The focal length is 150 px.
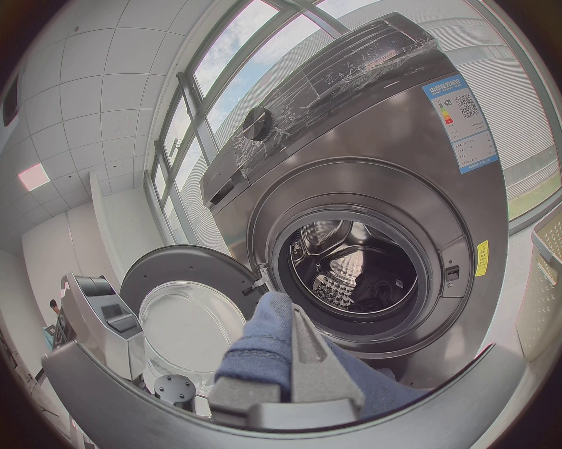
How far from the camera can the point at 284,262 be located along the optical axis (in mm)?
370

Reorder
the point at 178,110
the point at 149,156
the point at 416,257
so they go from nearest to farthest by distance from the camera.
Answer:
the point at 416,257 < the point at 178,110 < the point at 149,156

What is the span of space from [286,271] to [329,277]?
297 mm

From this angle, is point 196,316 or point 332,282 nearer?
point 196,316

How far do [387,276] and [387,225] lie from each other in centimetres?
21.3

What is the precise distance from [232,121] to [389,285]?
158.3 cm

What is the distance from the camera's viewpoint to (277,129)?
21.1 cm

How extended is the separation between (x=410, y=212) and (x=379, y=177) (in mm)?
61

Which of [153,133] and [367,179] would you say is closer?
[367,179]

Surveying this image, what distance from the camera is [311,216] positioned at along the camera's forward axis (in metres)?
0.24

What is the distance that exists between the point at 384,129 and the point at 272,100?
0.570 feet

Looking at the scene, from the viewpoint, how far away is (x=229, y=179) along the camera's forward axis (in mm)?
308

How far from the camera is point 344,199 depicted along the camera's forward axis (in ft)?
0.69

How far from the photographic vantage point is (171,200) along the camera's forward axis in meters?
2.29

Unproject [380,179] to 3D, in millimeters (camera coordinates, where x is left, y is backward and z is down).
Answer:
(-126, -169, -57)

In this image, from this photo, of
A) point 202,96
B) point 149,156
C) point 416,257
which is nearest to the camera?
point 416,257

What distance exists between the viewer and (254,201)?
30.5 centimetres

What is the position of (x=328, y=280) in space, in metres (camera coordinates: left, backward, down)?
(-0.193, -0.581, 0.232)

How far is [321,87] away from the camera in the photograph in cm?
15.3

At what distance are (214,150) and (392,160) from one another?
163.3cm

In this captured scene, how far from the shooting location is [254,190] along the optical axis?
0.956ft

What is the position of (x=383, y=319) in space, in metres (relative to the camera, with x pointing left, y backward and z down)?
(-0.230, -0.266, 0.216)

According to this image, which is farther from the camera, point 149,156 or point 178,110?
point 149,156
